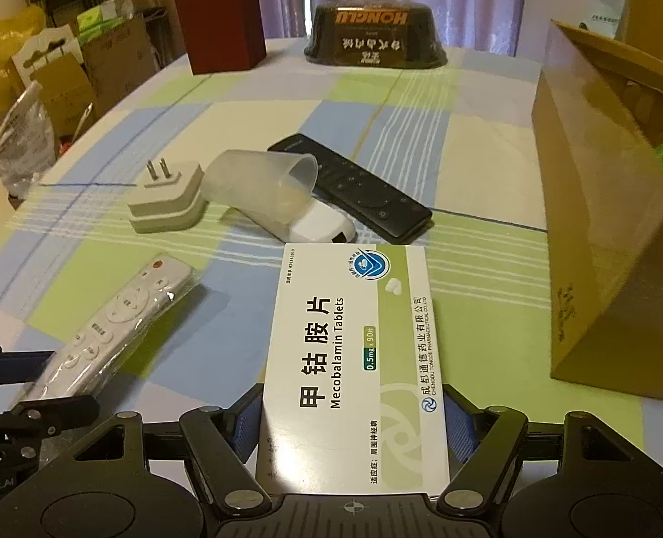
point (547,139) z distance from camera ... 27.9 centimetres
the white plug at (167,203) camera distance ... 26.5 centimetres
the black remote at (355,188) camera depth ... 26.9 centimetres
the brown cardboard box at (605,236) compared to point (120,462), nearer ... point (120,462)
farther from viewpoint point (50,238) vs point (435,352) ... point (50,238)
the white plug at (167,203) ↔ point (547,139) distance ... 32.1 centimetres
